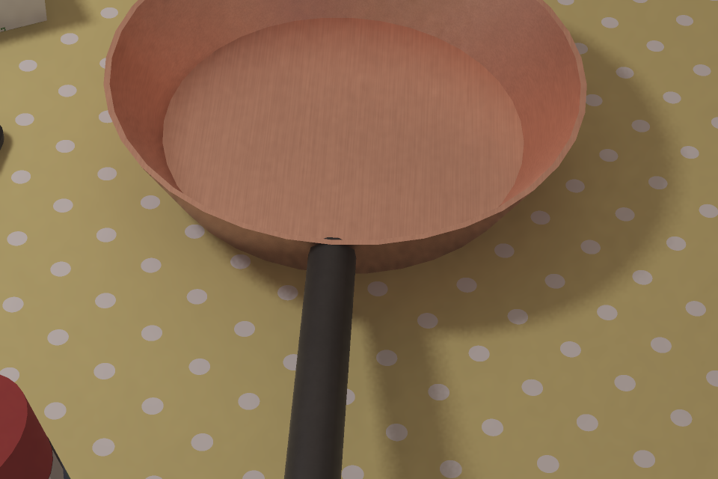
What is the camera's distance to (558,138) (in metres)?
0.85

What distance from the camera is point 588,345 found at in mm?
802

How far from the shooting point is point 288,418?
766 millimetres

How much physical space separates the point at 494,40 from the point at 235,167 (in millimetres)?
162

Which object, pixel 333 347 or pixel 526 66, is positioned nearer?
pixel 333 347

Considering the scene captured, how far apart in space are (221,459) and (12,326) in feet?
0.41

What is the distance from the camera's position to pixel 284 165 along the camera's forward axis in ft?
2.86

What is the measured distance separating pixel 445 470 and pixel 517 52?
26.2 cm

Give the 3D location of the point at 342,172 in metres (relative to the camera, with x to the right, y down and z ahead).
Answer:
(-0.008, -0.034, 0.870)

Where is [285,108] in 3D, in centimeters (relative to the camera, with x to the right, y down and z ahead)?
(-3.8, -6.8, 90.2)

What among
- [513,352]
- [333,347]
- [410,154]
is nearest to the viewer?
[333,347]

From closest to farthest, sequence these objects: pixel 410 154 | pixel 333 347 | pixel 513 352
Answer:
pixel 333 347, pixel 513 352, pixel 410 154

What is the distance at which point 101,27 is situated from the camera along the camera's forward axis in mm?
949

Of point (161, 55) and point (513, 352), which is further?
point (161, 55)

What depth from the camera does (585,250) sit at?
0.84m

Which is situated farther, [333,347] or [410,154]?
[410,154]

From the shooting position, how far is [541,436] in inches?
30.09

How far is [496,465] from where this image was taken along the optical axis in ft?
2.47

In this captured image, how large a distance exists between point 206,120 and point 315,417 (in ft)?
0.84

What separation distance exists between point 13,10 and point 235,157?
161 mm

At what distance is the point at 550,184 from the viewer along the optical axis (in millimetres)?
876

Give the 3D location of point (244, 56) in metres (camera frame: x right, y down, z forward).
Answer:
(-0.062, -0.098, 0.930)

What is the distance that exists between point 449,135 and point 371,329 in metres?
0.14
